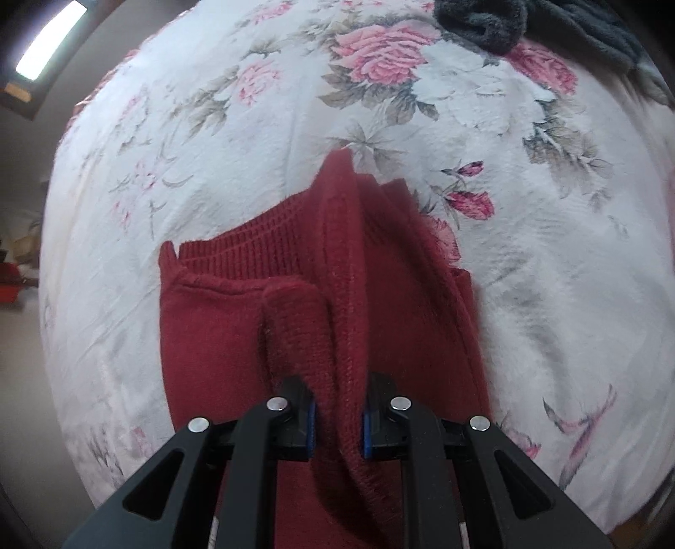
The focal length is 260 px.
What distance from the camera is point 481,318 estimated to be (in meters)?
0.163

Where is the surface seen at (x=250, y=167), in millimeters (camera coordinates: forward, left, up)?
(236, 90, 124)

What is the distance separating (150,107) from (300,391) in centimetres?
58.8

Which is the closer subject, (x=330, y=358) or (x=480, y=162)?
(x=330, y=358)

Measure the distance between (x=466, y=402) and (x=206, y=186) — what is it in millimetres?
318

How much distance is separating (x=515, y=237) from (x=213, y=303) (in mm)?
230

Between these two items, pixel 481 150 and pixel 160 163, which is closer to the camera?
pixel 481 150

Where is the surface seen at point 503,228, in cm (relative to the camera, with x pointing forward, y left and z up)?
(16.1, -12.3, 4.4)

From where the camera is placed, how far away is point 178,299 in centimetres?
18.4

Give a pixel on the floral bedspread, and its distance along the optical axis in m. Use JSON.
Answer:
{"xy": [210, 139], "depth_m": 0.260}

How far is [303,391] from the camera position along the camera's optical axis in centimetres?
8.4

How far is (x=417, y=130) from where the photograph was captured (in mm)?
185

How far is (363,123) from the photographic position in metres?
0.202

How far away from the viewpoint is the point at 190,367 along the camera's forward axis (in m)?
0.164

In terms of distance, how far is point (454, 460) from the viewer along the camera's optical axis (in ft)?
0.200

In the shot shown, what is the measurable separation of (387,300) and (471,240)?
7.9 cm

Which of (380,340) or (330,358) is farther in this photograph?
(380,340)

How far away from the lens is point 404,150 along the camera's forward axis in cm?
18.8
